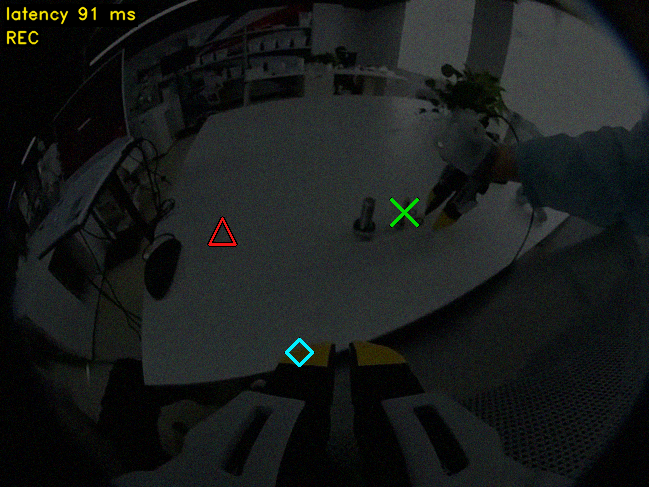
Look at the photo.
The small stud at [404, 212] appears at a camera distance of 348 millimeters.
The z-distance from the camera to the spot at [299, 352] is 92 millimeters.
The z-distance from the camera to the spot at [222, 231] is 344 millimeters.
